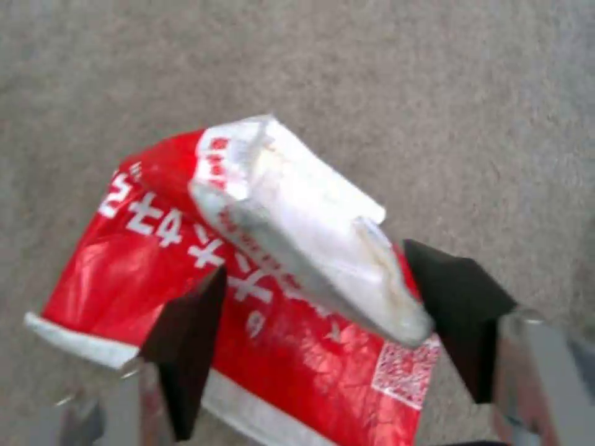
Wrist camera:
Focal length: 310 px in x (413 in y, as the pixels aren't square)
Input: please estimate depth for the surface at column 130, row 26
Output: 13.1 cm, roughly.
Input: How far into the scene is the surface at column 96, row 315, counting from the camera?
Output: Depth: 10.6 cm.
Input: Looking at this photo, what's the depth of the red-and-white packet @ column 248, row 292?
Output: That's 12.1 cm.
